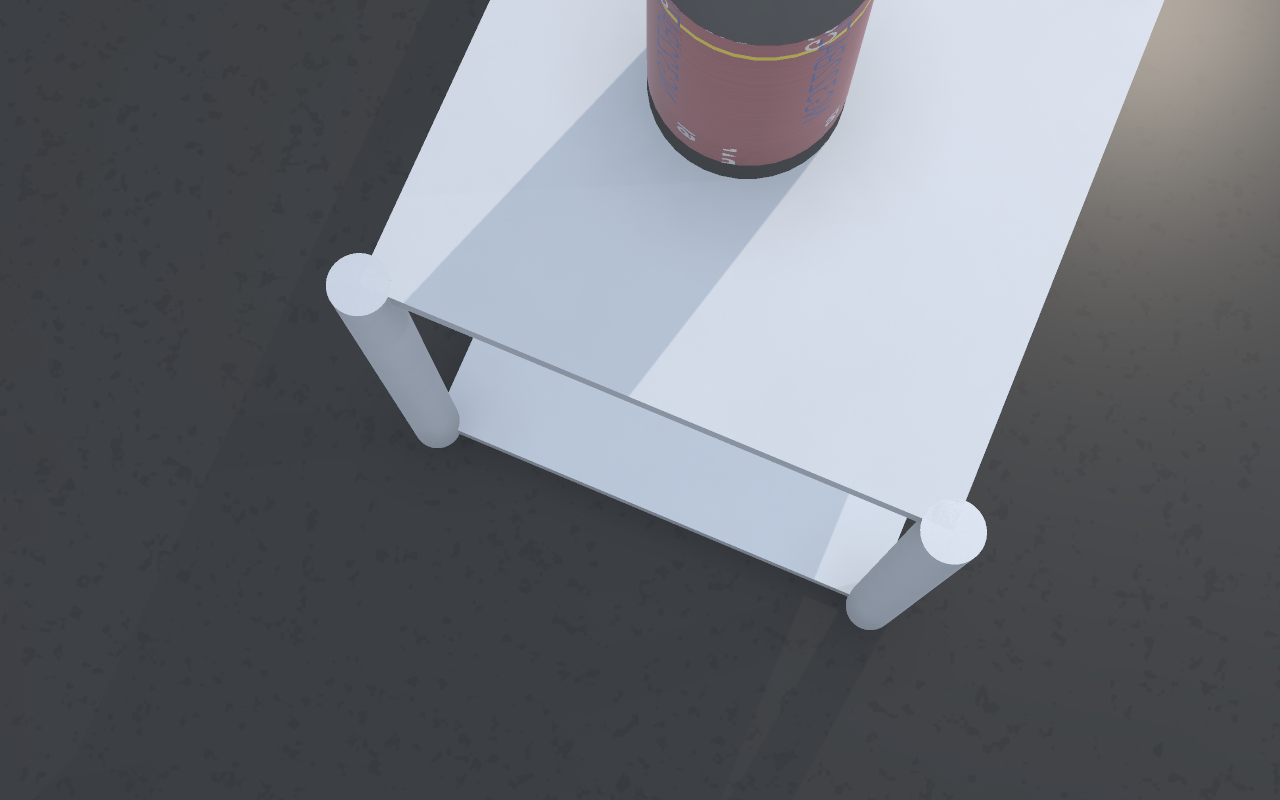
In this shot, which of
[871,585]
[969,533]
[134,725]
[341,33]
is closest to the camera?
[969,533]

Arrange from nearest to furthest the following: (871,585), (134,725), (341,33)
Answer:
(871,585) < (134,725) < (341,33)

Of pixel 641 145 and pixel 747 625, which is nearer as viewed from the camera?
pixel 641 145

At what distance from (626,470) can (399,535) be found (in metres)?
0.107

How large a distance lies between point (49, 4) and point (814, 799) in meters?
0.518

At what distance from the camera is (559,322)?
2.232ft

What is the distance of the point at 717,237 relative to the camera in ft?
2.250

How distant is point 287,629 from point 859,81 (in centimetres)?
38.7

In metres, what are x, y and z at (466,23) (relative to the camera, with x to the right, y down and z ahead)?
(-0.083, -0.179, 0.976)

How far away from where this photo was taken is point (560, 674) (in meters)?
0.916

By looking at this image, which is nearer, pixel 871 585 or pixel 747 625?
pixel 871 585

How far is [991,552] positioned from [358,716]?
29.4cm

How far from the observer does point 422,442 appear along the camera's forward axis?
3.067 ft

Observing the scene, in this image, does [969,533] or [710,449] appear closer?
[969,533]

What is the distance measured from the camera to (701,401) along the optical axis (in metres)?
0.675

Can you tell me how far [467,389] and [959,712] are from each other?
264 mm

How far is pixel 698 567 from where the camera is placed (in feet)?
3.035

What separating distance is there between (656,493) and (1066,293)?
0.213 metres

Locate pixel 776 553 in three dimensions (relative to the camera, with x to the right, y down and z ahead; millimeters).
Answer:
(61, 69, 916)

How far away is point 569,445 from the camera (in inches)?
36.46

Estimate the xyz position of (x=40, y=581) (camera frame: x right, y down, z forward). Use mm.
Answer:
(-271, 82, 925)

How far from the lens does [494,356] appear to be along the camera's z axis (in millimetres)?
934

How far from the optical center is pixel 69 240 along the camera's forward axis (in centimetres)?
95.6
